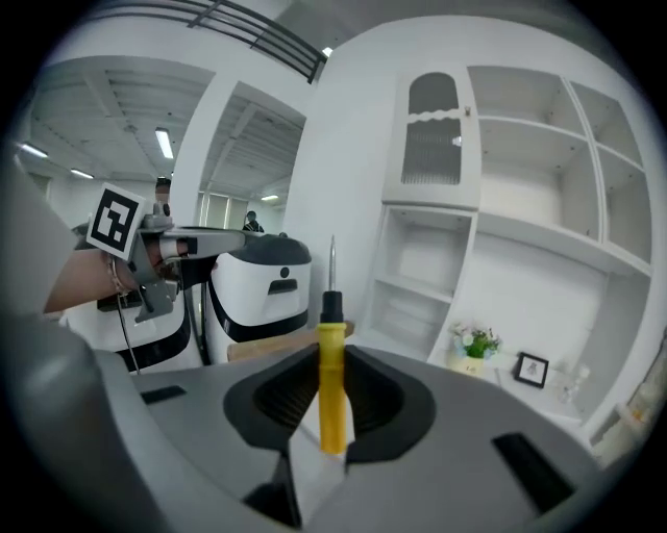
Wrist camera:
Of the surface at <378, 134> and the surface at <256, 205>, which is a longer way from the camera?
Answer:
the surface at <256, 205>
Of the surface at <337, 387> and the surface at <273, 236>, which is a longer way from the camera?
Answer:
the surface at <273, 236>
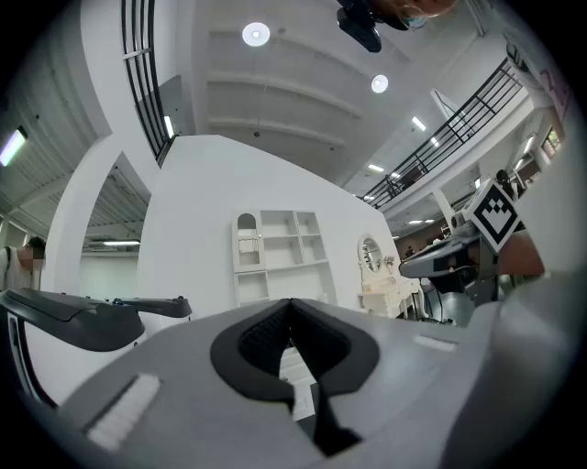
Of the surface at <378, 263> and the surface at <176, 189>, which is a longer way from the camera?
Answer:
the surface at <378, 263>
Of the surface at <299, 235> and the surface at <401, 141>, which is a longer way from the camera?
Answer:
the surface at <401, 141>
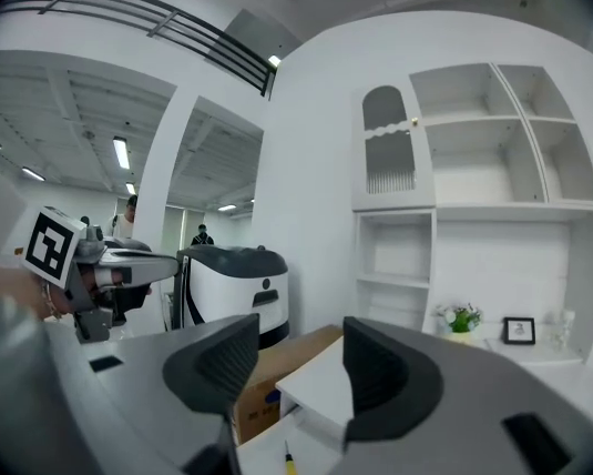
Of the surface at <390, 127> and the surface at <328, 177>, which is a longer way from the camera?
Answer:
the surface at <328, 177>
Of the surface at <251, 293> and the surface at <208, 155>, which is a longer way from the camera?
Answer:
the surface at <208, 155>
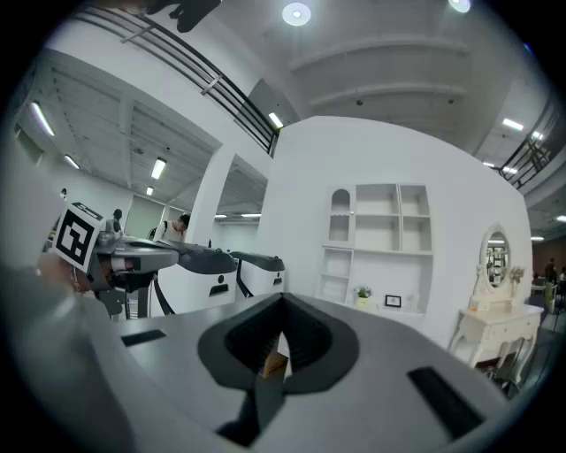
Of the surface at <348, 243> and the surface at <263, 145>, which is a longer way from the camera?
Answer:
the surface at <263, 145>
